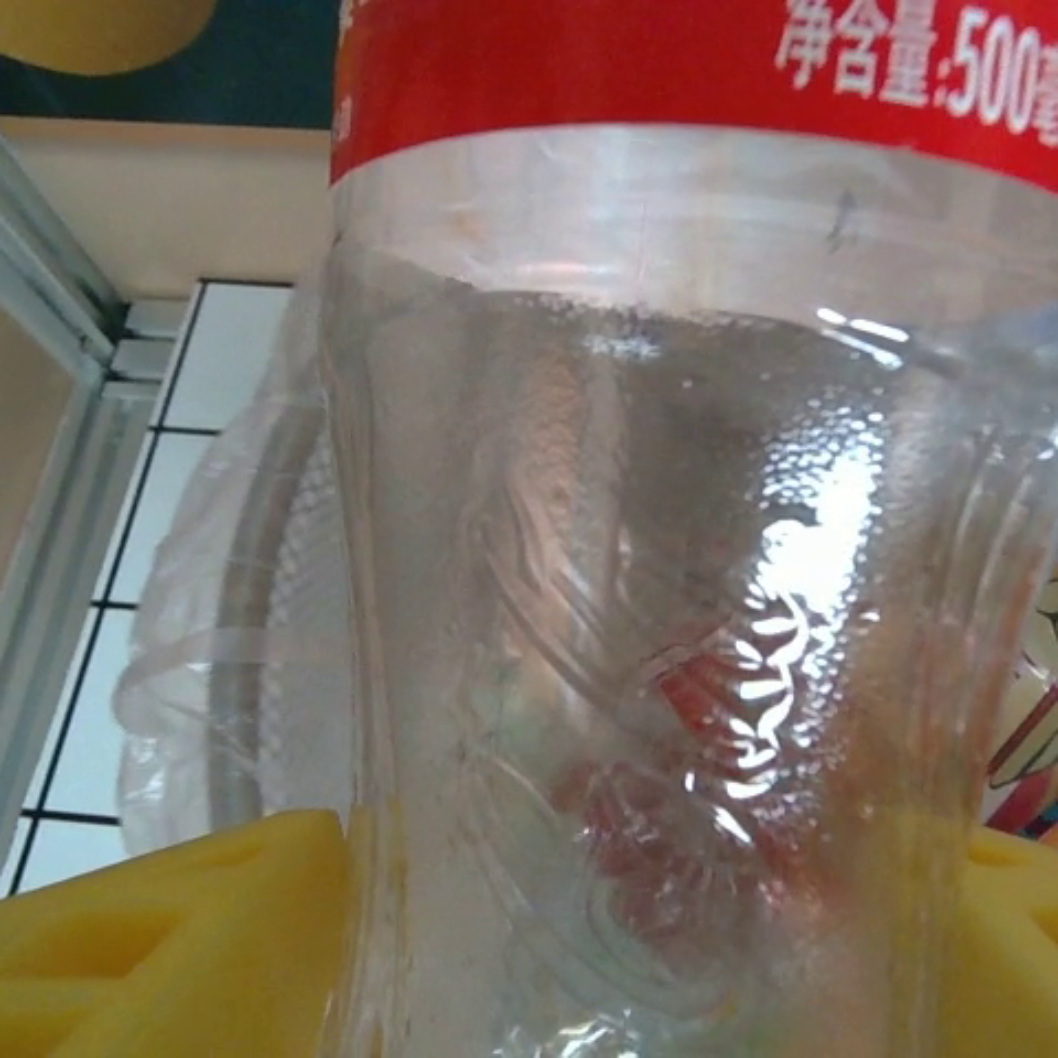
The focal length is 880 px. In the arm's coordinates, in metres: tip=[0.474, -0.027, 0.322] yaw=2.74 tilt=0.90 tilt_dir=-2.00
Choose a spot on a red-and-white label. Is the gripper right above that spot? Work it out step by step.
Red-and-white label: pixel (1028, 89)
Where the gripper would land: (604, 851)
Error right in the picture ≈ 0.029 m
Error up in the picture ≈ 0.047 m
Picture right, in the arm's axes = (cos(yaw), sin(yaw)) = (cos(2.74), sin(2.74)) = (-0.920, 0.391)
Picture up, in the arm's axes = (-sin(yaw), cos(yaw)) = (-0.391, -0.920)
Move = error right × picture right + error up × picture up = 0.029 × (-0.920, 0.391) + 0.047 × (-0.391, -0.920) = (-0.045, -0.032) m
Target = tip + move = (0.474, -0.027) + (-0.045, -0.032) = (0.429, -0.059) m
Distance to move = √((-0.045)² + (-0.032)²) = 0.055 m
Lined up (within 0.02 m)? 0.055 ≥ 0.02, so no
